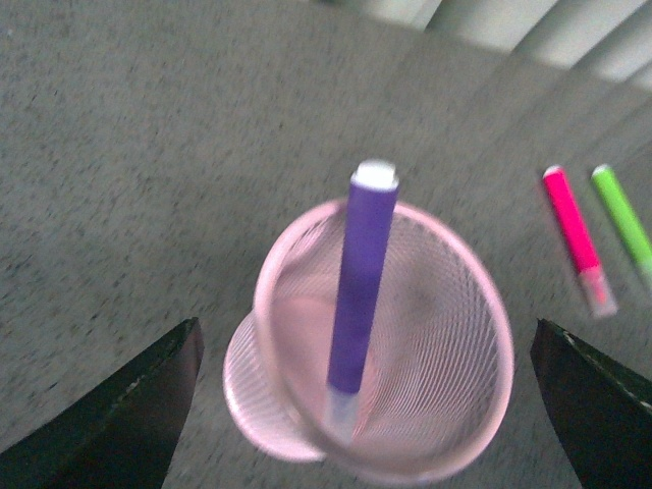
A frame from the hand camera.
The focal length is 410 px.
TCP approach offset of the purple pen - 3.3 cm.
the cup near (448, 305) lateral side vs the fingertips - Right.
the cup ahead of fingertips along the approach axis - 4.6 cm.
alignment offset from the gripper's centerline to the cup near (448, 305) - 3.8 cm right / 2.6 cm down.
